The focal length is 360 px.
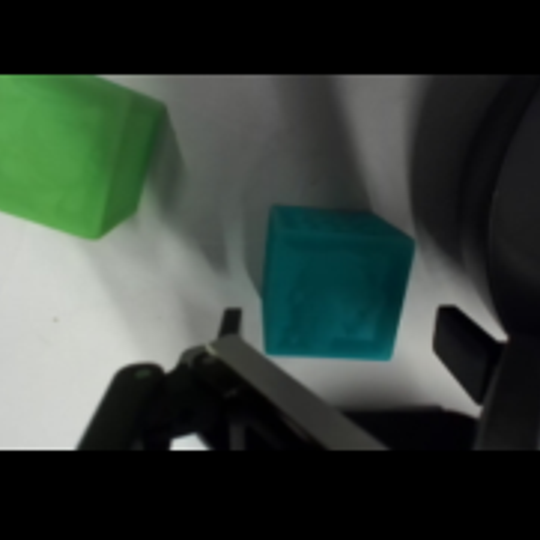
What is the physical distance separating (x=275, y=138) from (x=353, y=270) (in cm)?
7.7

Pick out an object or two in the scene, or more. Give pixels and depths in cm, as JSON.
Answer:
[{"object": "table", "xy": [22, 317], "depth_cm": 19.9}, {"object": "black bowl", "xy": [520, 198], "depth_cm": 18.4}, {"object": "blue cube", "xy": [335, 284], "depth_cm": 14.6}, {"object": "green cube", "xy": [52, 150], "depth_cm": 12.7}]

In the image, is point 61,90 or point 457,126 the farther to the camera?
point 457,126

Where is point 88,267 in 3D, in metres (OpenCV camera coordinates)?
(-0.097, -0.002, 0.191)

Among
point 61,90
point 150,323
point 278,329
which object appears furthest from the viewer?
point 150,323

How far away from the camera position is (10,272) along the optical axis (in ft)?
0.63

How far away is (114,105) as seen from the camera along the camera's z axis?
4.85 inches

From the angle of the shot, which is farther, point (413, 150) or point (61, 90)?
point (413, 150)

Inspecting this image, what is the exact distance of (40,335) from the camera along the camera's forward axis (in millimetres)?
203

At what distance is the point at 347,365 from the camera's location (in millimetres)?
215

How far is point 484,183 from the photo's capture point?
0.13 metres

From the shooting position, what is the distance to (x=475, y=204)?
0.450ft

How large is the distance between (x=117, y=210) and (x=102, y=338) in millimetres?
89

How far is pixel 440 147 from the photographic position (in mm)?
179

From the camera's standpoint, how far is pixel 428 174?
0.601 feet

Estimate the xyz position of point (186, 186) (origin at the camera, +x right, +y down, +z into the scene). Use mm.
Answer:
(-42, -42, 181)

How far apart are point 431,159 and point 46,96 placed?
0.549ft

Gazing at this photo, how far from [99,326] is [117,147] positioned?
0.11 m
